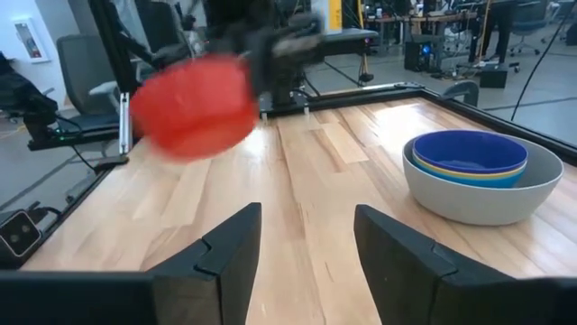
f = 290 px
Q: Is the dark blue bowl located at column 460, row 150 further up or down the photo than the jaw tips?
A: Up.
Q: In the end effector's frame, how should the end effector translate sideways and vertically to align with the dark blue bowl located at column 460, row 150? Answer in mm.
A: 235 mm right and 70 mm down.
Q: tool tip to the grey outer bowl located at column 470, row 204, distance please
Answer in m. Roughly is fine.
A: 0.27 m.
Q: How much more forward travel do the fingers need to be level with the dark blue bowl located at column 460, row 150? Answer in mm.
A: 295 mm.
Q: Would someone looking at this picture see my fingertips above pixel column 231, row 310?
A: Yes.
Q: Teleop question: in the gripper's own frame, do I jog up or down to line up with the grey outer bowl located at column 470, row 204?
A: Down.
